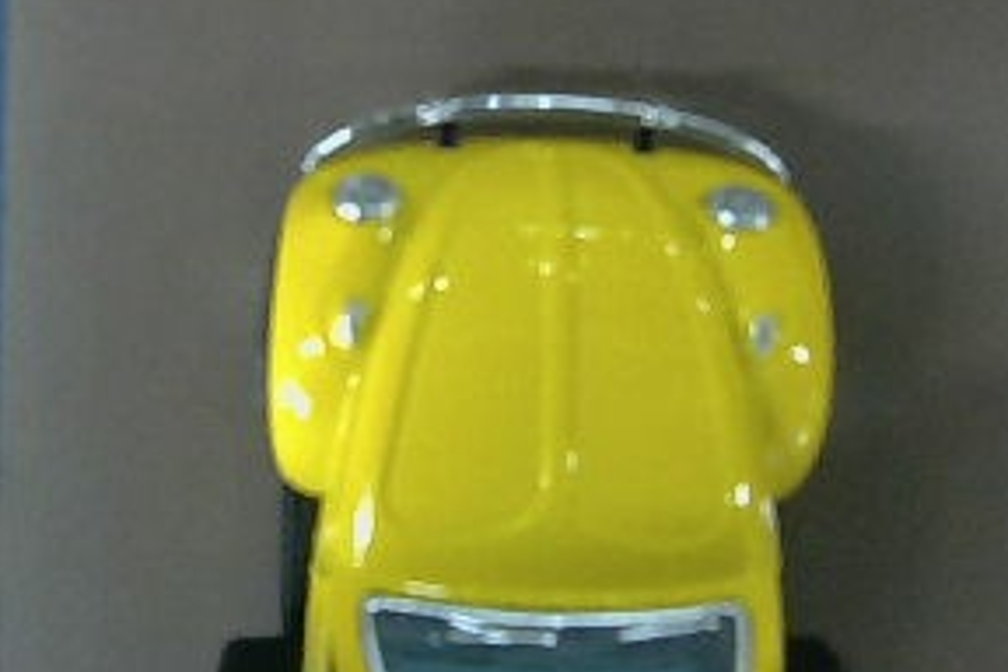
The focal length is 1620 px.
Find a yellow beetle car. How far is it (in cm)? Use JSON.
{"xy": [554, 302], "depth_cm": 13.3}
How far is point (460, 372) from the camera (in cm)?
13.1
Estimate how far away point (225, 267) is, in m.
0.156
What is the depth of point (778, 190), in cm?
14.0
